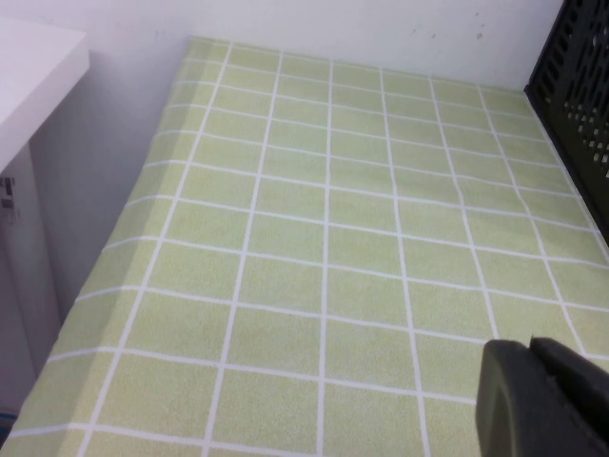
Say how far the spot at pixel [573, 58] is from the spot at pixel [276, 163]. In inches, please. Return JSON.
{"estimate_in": 11.1}
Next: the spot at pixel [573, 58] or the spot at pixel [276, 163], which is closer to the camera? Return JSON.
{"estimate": "spot at pixel [276, 163]"}
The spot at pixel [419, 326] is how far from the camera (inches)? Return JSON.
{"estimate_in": 12.4}
